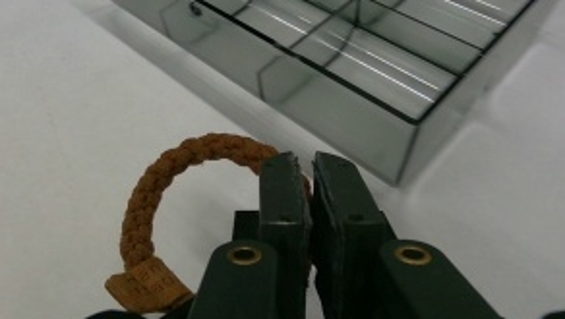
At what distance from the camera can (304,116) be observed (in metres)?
0.154

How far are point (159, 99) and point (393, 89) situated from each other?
100 millimetres

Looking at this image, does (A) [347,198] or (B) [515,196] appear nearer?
(A) [347,198]

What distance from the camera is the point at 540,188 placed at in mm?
150

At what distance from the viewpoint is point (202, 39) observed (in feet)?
0.544

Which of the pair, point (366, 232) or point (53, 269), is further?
point (53, 269)

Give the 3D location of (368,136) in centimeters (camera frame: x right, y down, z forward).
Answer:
(2.6, -0.7, 13.1)

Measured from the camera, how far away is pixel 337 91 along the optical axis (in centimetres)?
12.4

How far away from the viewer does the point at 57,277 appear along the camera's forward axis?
13.7 cm

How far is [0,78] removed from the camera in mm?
195

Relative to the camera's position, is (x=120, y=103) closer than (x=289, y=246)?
No

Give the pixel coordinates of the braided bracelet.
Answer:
[182,165]

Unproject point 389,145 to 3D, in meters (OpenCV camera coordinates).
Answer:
(0.032, -0.004, 0.126)

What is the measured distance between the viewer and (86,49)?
0.204 metres

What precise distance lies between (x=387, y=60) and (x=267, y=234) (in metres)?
0.131

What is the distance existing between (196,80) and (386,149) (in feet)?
0.318

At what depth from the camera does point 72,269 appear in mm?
139

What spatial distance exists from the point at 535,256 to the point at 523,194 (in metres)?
0.023
